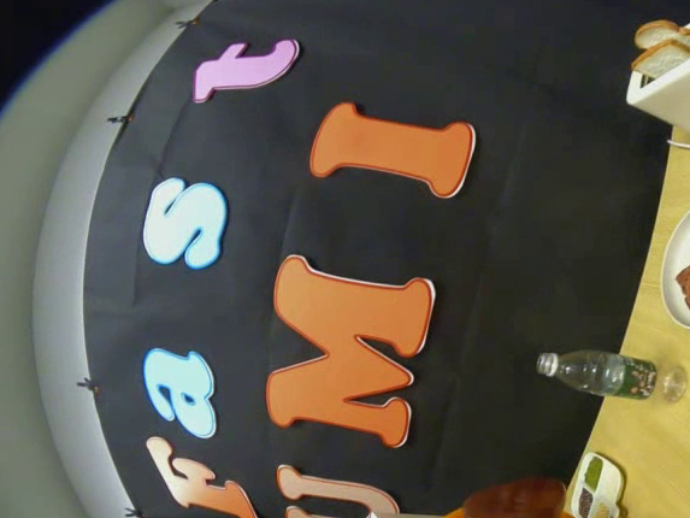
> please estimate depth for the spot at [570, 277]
Roughly 60.8 centimeters
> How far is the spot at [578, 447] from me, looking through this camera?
Roughly 59.4 centimeters
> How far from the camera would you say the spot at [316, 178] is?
Roughly 72.3 centimeters
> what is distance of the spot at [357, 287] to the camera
Roughly 70.0 centimeters
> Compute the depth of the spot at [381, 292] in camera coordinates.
Roughly 69.0 centimeters
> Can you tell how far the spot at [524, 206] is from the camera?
Roughly 62.9 centimeters
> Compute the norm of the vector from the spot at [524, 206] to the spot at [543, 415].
Roughly 46.9 centimeters
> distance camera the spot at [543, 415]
Roughly 61.5 centimeters
